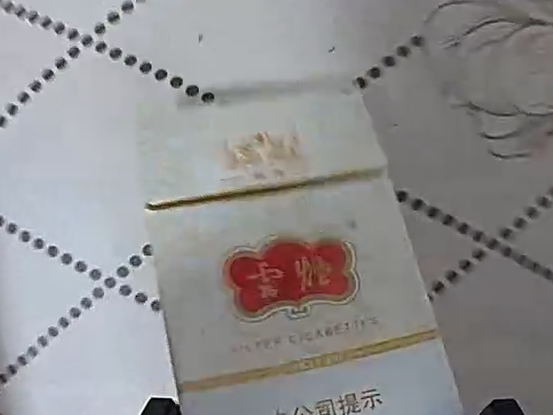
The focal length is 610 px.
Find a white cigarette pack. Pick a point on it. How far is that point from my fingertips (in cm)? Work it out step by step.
Where the fingertips would meet: pixel (327, 408), depth ≈ 13.1 cm
White cigarette pack: pixel (301, 329), depth ≈ 11.6 cm
Forward = object depth − fingertip depth = 11.6 − 13.1 = -1.5 cm
Right of the fingertips ≈ -0.5 cm
Down from the fingertips ≈ -2.0 cm
Distance = √(forward² + right² + down²) = √((-1.5)² + (-0.5)² + (-2.0)²) = 2.5 cm
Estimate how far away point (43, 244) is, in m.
0.162
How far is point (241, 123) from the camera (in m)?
0.122
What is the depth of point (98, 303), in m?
0.166
